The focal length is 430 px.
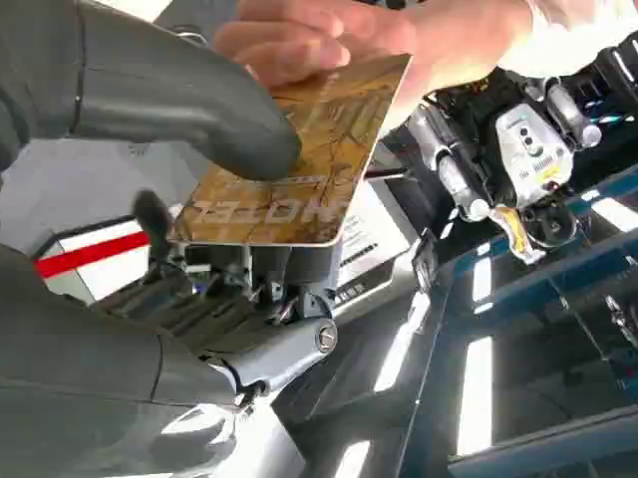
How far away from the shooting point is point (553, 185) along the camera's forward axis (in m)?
1.88

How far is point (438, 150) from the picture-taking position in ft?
6.22

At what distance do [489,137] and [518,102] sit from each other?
7.56 inches

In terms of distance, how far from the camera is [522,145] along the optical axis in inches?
71.48

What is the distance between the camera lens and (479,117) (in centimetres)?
187.1

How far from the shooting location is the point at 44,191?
2284mm

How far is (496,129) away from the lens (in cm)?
182.4

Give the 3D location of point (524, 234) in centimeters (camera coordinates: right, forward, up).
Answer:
(90.5, 194.7, 2.0)

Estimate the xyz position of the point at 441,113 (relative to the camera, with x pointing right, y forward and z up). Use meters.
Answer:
(0.544, 1.966, 0.566)

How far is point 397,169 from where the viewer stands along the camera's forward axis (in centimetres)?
342.9

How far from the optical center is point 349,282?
25.027ft

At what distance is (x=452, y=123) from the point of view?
6.391 ft

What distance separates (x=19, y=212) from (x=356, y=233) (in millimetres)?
5614

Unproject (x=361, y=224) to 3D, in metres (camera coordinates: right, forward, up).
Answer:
(0.705, 7.387, 0.246)
